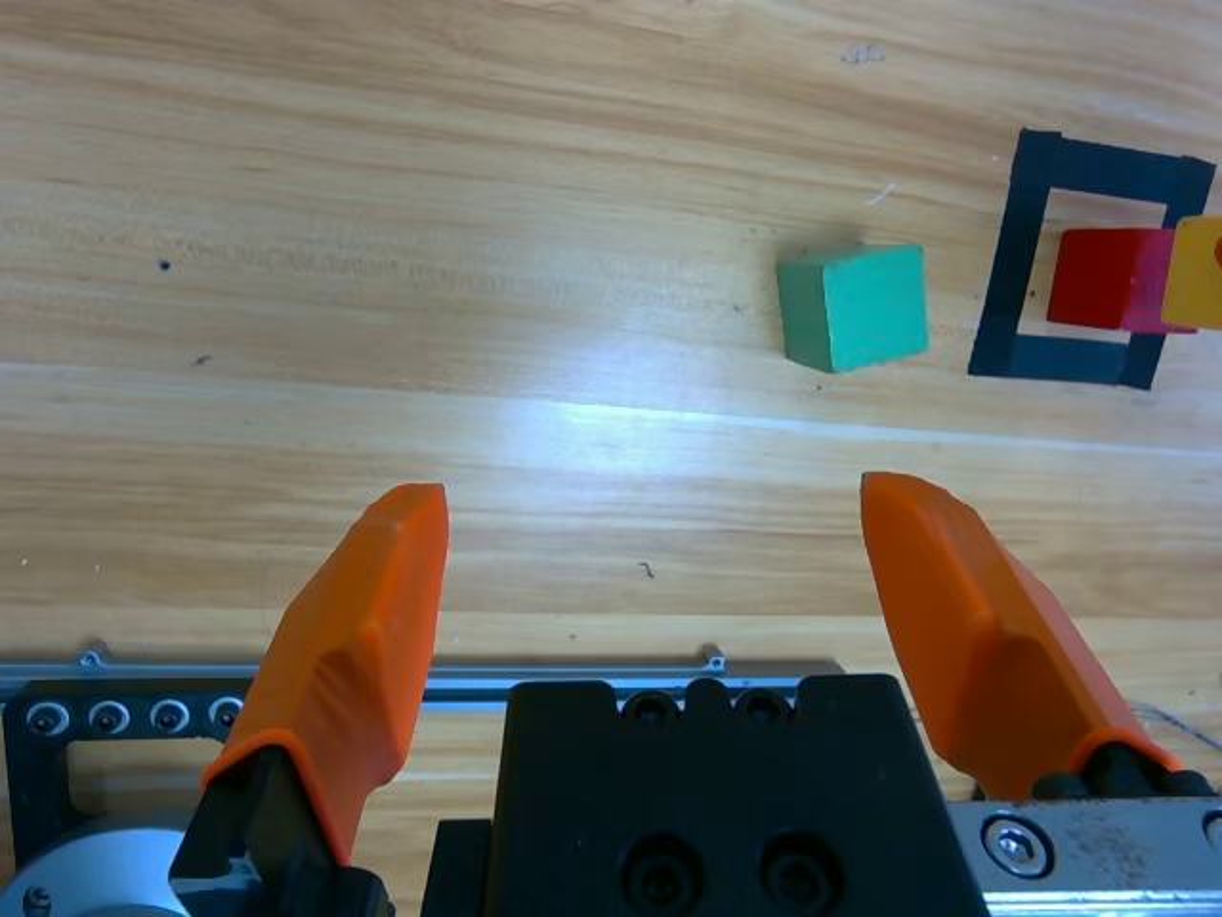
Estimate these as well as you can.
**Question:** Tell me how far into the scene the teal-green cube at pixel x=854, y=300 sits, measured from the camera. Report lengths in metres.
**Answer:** Approx. 0.271 m.

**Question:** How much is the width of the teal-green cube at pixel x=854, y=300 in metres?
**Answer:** Approx. 0.052 m.

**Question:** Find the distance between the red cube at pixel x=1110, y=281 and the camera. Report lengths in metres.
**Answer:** Approx. 0.299 m.

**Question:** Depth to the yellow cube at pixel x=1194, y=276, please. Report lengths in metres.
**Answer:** Approx. 0.263 m.

